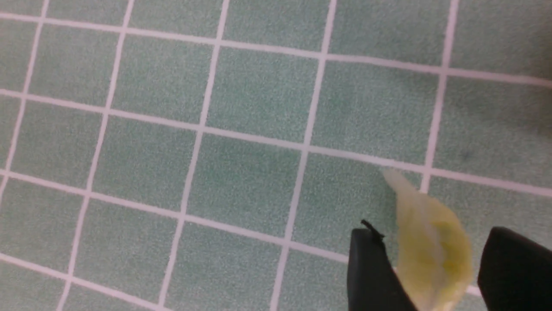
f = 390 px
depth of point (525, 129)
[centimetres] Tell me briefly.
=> Somewhere near 14.5 centimetres.
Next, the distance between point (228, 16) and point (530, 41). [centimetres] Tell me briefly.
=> Around 12.4 centimetres, point to point.
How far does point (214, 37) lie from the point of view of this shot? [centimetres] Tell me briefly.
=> Depth: 17.9 centimetres.
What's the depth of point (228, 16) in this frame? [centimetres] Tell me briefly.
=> Around 17.9 centimetres.
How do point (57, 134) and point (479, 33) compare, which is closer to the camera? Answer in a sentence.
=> Point (479, 33) is closest.
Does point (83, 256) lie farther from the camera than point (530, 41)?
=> Yes.
